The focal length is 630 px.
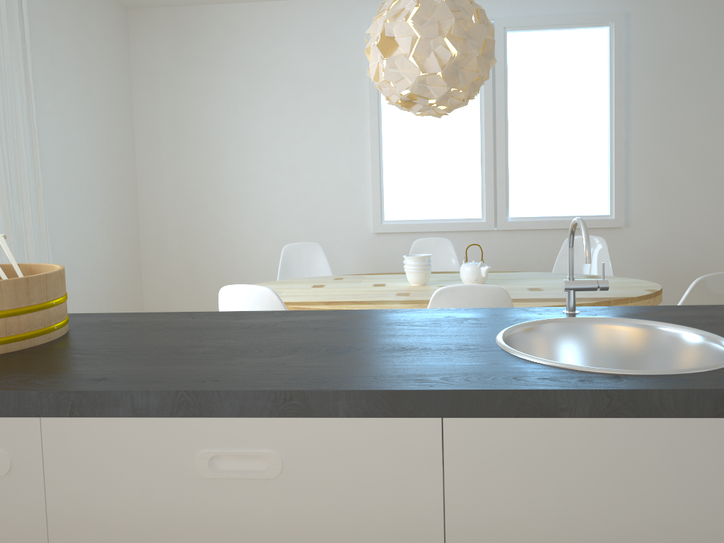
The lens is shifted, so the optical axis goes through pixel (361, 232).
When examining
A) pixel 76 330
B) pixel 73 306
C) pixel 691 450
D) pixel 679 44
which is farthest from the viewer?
pixel 679 44

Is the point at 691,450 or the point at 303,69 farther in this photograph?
the point at 303,69

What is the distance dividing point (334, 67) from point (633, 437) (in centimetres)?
428

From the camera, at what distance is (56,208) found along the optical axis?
3.87 m

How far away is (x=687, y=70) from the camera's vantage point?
4.61 metres

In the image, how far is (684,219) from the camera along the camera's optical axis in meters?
4.69

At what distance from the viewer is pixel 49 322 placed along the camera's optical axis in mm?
1258

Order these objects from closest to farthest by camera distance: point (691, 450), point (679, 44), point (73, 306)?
point (691, 450) → point (73, 306) → point (679, 44)

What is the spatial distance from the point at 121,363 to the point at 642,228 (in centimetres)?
444

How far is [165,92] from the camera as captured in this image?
16.2 feet

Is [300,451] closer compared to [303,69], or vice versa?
[300,451]

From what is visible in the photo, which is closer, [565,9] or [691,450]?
[691,450]

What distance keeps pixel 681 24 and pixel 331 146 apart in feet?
9.00

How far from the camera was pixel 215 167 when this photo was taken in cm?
495

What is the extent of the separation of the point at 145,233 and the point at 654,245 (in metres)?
3.96

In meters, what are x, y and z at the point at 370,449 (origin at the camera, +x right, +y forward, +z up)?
(0.01, 0.90, -0.31)

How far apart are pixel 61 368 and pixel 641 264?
14.8ft

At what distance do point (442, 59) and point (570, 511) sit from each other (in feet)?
7.35

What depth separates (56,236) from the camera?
386 centimetres

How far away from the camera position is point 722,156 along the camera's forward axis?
464 cm

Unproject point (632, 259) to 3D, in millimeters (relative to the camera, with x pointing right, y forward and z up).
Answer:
(2050, 4744, -211)

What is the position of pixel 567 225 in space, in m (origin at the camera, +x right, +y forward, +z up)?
(1.55, 4.72, 0.05)

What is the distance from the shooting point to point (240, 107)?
193 inches
